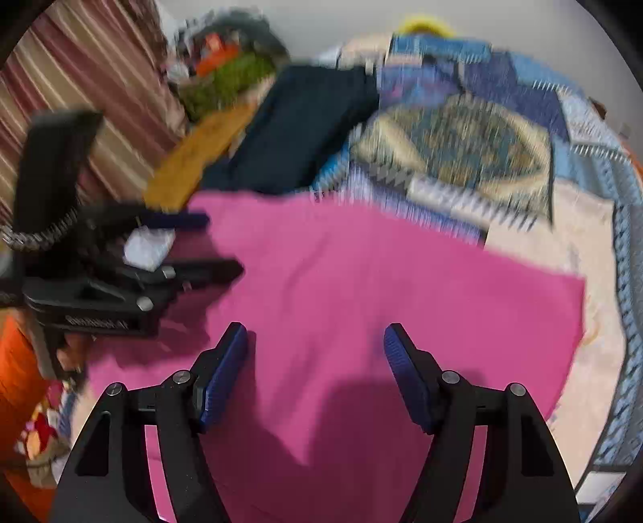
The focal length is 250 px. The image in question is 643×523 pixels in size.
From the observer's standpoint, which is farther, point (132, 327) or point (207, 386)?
point (132, 327)

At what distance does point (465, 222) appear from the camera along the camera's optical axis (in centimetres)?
19.3

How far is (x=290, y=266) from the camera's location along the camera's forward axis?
166mm

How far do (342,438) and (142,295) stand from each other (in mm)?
126

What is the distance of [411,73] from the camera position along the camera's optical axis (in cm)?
37.6

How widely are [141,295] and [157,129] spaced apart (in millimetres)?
1780

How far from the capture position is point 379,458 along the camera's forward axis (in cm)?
9.7

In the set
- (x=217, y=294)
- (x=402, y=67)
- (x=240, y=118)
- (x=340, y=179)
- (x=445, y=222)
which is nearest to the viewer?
(x=217, y=294)

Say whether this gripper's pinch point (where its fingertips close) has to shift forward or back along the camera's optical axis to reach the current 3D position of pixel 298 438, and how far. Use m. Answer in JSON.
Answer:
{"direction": "back", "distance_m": 0.020}

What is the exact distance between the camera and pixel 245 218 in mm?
195

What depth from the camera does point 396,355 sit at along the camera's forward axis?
0.332ft

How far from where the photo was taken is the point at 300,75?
35.1cm

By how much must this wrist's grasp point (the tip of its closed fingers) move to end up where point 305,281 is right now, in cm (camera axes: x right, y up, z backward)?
(-0.6, 2.7, -3.0)

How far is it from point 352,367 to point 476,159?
238 mm

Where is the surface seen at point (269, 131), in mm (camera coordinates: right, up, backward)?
(-72, 218, -355)

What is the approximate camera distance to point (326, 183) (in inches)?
9.72

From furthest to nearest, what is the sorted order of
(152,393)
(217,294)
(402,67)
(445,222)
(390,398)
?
(402,67) > (445,222) > (217,294) > (390,398) > (152,393)

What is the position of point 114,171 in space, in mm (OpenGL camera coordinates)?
(-1251, 602, -1099)

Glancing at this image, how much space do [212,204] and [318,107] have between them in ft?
0.76

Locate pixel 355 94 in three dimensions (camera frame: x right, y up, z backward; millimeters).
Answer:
(60, 253, -299)

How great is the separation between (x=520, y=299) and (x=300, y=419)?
6.36 inches

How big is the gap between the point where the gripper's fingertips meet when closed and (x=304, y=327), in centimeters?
1.6

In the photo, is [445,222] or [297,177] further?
[297,177]

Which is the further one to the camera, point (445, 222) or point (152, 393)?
point (445, 222)

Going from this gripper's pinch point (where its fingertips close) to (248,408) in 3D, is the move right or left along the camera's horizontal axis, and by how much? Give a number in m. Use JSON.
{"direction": "left", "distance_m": 0.038}

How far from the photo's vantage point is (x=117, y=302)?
9.3cm

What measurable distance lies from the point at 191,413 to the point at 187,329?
0.10m
